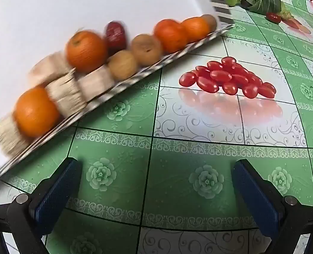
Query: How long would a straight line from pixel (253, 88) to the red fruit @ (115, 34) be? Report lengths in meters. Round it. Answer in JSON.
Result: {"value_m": 0.13}
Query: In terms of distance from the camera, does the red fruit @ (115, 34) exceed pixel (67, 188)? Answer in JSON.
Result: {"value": true}
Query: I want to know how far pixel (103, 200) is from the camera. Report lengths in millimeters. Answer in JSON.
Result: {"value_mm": 105}
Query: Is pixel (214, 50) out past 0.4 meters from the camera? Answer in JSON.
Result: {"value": false}
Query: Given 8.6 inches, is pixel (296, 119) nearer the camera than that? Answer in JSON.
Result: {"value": true}
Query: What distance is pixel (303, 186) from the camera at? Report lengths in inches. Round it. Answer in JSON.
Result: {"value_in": 4}
